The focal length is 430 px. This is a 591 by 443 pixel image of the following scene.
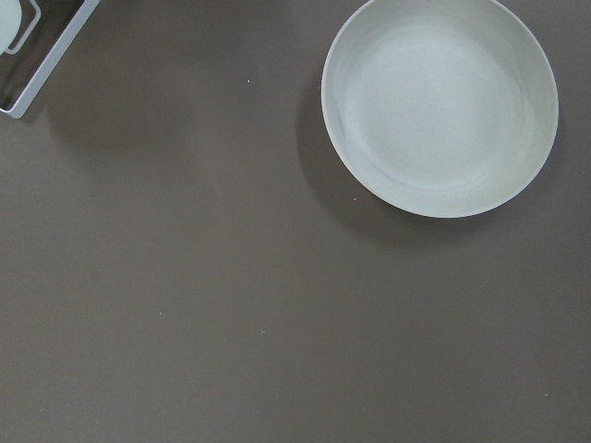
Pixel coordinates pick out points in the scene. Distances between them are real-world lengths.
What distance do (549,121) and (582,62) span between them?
0.078 m

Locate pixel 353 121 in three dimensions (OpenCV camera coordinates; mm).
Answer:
(48, -87, 363)

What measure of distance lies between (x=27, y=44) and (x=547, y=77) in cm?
43.5

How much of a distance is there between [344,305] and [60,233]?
0.233 m

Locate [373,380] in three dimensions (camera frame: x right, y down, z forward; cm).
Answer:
(6.2, 12.6, 34.5)

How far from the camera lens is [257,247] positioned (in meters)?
0.349

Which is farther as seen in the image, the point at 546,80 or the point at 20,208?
the point at 546,80

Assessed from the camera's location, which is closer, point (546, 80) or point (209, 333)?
point (209, 333)

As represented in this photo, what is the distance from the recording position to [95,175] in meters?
0.344

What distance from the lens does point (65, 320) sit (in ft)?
1.087

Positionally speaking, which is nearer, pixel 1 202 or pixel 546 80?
pixel 1 202

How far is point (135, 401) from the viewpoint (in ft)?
1.080

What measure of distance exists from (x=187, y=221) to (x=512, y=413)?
0.308m

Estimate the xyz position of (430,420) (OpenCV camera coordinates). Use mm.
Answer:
(108, 158, 345)

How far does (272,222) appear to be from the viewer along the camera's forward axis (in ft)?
1.154

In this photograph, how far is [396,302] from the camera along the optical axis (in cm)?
35.3

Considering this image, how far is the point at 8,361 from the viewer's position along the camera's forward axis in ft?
1.066

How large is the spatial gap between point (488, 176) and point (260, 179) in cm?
19.3

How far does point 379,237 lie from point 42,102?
0.972ft

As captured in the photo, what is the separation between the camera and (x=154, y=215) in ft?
1.131

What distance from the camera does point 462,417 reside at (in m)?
0.347
